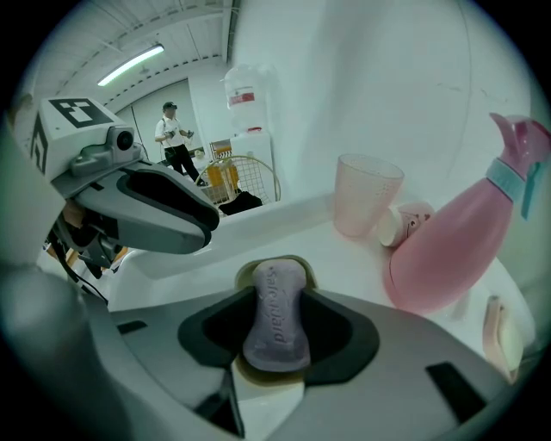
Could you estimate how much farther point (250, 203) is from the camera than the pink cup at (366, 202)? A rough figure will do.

Looks like 30 in.

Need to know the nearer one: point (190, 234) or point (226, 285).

Point (190, 234) sits closer.

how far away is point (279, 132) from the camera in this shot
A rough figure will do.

28 in.

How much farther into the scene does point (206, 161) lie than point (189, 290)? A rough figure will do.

Point (206, 161) is farther by 122 in.

